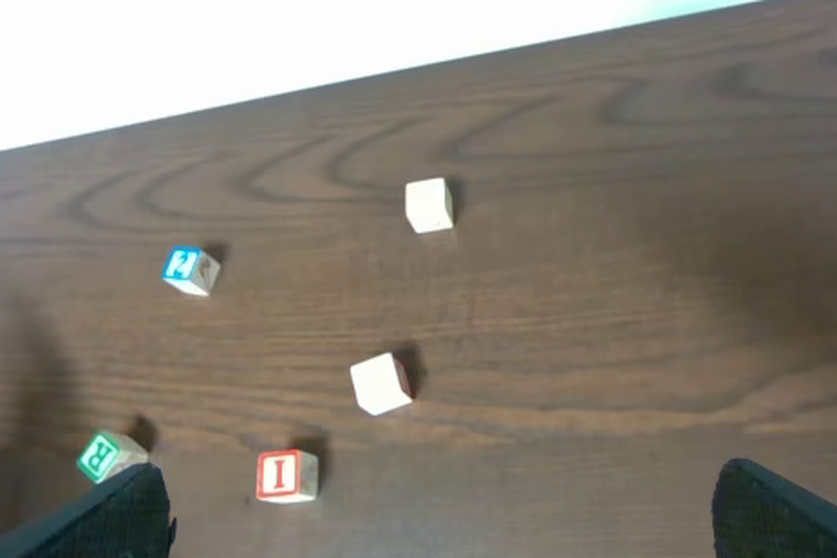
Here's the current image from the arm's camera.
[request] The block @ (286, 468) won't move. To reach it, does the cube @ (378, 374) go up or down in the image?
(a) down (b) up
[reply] (a) down
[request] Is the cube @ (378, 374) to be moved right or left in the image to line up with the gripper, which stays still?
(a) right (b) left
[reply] (a) right
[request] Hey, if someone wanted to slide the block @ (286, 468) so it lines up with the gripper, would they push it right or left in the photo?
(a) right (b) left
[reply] (a) right
